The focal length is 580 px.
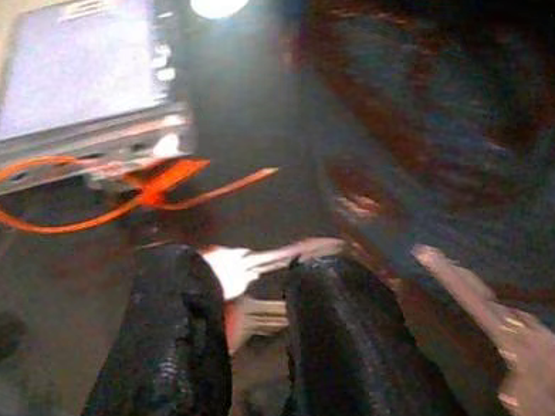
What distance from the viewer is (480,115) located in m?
0.184

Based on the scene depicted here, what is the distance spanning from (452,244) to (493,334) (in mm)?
27

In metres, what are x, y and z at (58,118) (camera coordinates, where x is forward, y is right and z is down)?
(0.172, -0.068, -0.028)

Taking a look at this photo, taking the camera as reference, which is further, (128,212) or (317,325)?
(128,212)

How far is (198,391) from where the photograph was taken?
0.066 metres

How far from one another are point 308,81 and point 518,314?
0.325ft

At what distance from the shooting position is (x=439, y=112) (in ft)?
0.610

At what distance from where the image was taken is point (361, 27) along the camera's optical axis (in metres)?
0.210

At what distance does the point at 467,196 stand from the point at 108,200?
0.101 m

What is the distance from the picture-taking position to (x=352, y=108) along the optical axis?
0.189 metres

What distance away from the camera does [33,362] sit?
0.152m

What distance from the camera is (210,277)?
3.54 inches

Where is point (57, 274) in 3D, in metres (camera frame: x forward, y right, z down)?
(0.165, -0.066, 0.020)

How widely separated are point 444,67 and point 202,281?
14.1 centimetres

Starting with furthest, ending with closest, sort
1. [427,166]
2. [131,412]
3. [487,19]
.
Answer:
[487,19]
[427,166]
[131,412]

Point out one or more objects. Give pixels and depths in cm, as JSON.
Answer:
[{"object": "keys", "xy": [251, 270], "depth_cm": 15.1}]

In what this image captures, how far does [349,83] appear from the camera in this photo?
0.196m

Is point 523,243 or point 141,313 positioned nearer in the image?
point 141,313
